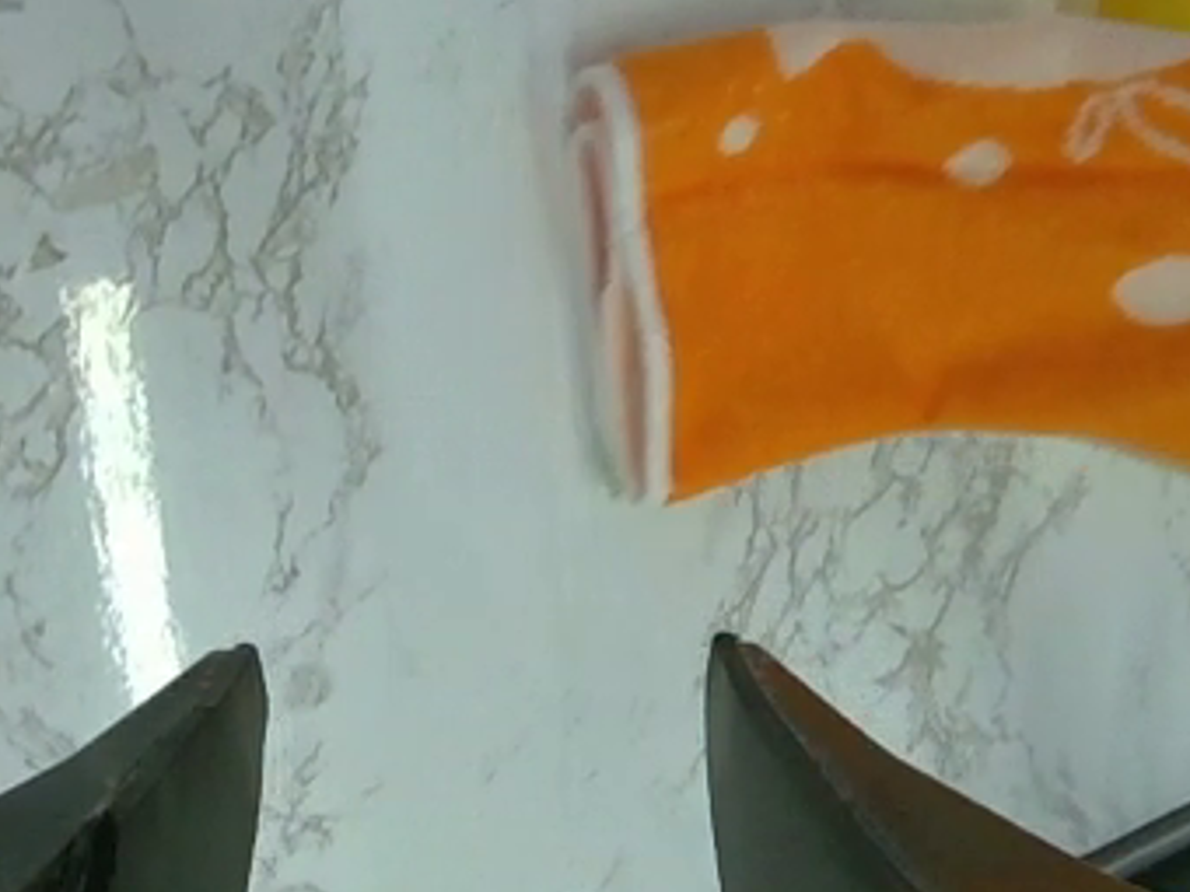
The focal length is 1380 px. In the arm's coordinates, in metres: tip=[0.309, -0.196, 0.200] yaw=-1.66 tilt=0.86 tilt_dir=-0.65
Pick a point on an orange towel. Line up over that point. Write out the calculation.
Orange towel: at (1037, 229)
Where the gripper would land: (43, 452)
Error right in the picture ~ 0.250 m
Error up in the picture ~ 0.049 m
Picture right, in the arm's axes = (cos(yaw), sin(yaw)) = (cos(-1.66), sin(-1.66)) = (-0.089, -0.996)
Picture up, in the arm's axes = (-sin(yaw), cos(yaw)) = (0.996, -0.089)
Move = error right * picture right + error up * picture up = 0.250 * (-0.089, -0.996) + 0.049 * (0.996, -0.089) = (0.027, -0.253) m
Target = tip + move = (0.309, -0.196) + (0.027, -0.253) = (0.336, -0.449) m
Length of the move = sqrt(0.027**2 + (-0.253)**2) = 0.254 m
Lined up already (within 0.02 m)? 0.254 >= 0.02, so no
